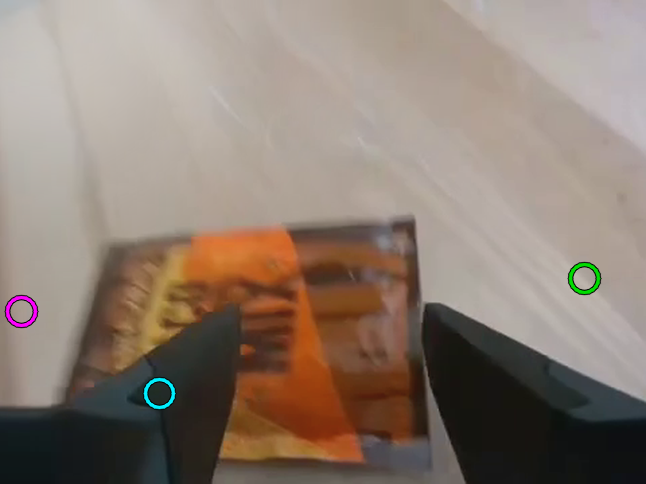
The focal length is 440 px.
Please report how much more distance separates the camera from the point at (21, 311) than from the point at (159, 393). 107 millimeters
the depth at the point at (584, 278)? 139 millimeters
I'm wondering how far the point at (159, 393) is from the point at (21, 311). 146 millimeters
